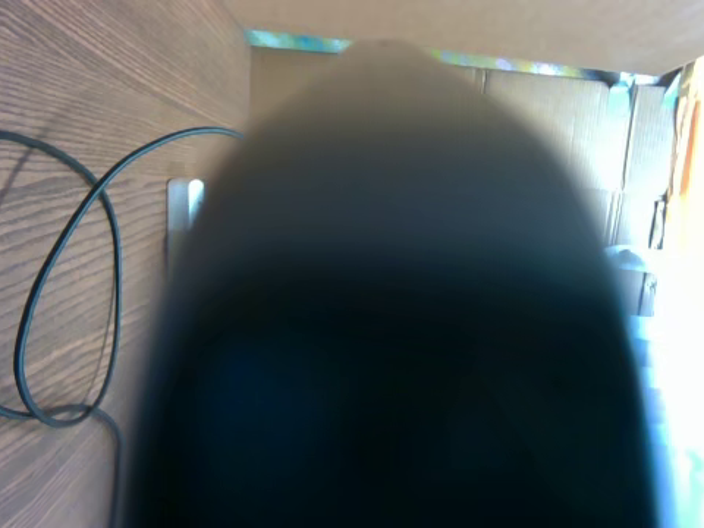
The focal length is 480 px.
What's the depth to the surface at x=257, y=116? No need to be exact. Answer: about 91cm
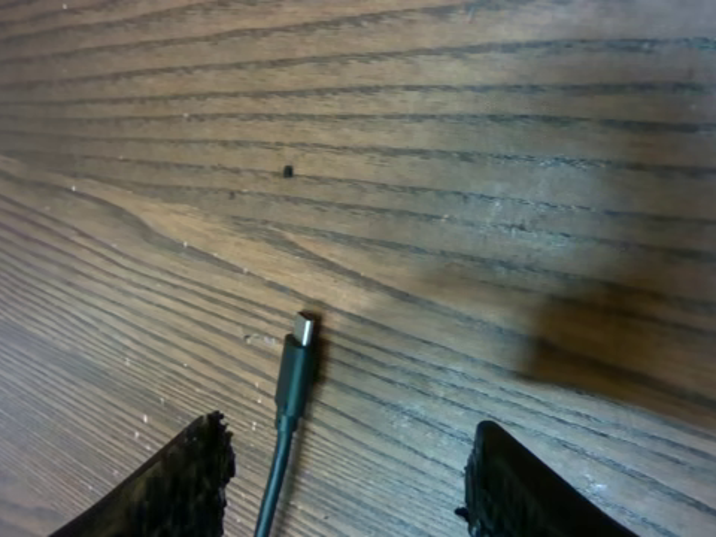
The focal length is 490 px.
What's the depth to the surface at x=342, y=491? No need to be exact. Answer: about 14cm
